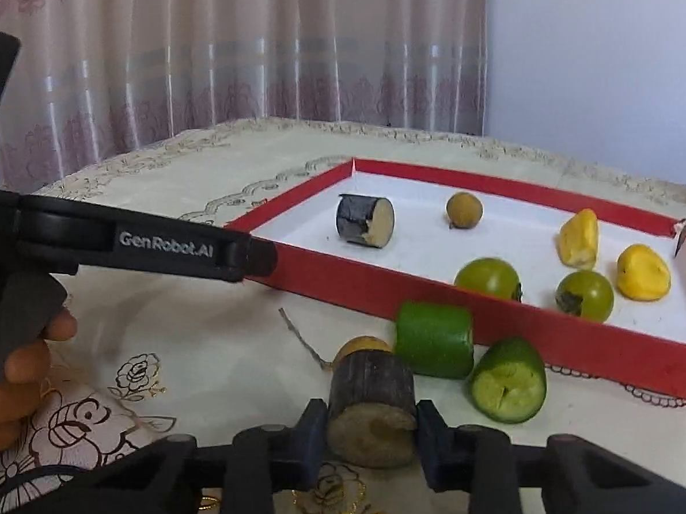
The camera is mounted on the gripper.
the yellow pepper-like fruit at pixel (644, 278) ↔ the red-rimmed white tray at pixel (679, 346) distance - 95 mm
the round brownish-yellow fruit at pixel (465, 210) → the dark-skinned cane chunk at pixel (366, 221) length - 85 mm
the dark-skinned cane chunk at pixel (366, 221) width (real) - 41 mm
